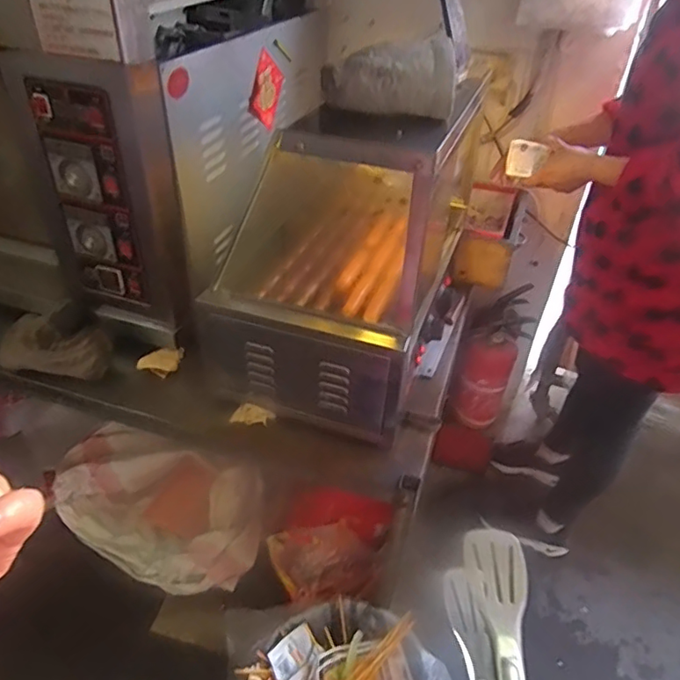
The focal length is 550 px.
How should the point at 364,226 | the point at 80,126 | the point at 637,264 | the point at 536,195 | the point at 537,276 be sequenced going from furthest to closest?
the point at 537,276, the point at 536,195, the point at 364,226, the point at 637,264, the point at 80,126

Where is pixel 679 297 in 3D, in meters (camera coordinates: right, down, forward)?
(0.604, -0.076, 0.978)

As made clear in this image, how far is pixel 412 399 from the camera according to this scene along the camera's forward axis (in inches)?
39.61

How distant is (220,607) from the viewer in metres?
1.348

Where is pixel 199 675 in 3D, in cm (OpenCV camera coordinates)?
(-32.4, 77.4, 127.0)

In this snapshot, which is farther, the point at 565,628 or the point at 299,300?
the point at 565,628

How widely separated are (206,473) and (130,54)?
97.5cm

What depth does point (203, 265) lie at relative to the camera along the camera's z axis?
1044 millimetres

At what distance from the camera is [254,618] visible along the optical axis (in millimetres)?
1105

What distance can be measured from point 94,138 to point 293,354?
1.469 feet

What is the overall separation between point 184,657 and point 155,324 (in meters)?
0.821

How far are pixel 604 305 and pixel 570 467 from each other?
511 mm

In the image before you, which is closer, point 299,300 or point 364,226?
point 299,300

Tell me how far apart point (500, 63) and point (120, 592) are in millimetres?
1592

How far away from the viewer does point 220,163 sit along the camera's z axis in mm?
1017

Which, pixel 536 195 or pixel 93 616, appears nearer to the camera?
pixel 93 616

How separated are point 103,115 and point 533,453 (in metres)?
1.486

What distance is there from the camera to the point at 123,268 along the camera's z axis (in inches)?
37.96

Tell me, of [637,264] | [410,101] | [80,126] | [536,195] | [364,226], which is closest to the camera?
[410,101]

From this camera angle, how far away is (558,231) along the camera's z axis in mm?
1528

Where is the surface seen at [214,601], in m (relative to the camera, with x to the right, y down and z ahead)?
(-0.306, 0.640, 1.347)

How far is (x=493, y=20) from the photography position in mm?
1411

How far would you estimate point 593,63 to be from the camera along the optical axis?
130.3 cm
